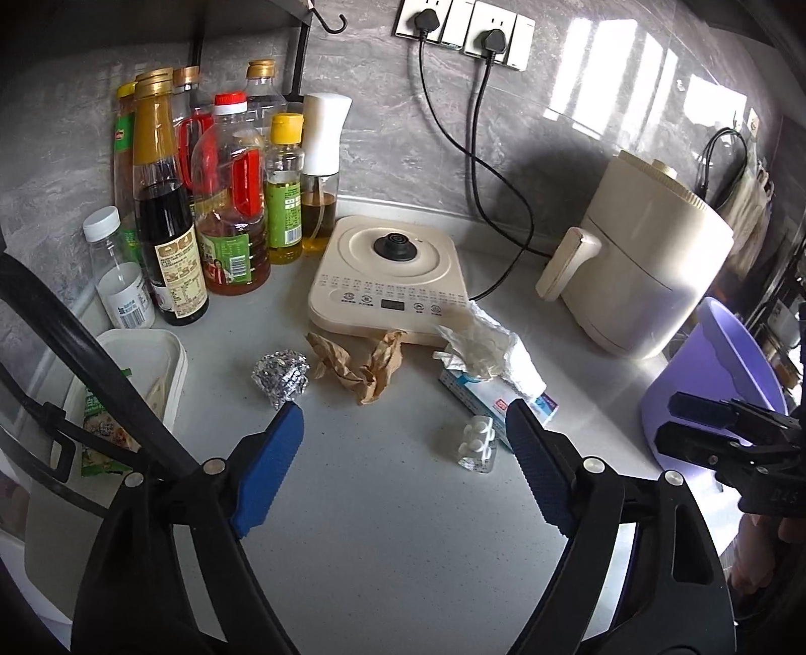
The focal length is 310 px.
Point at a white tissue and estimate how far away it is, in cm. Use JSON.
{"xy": [485, 348], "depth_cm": 26.5}
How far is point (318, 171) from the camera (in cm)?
33.3
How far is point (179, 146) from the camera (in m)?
0.232
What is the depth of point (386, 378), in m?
0.254
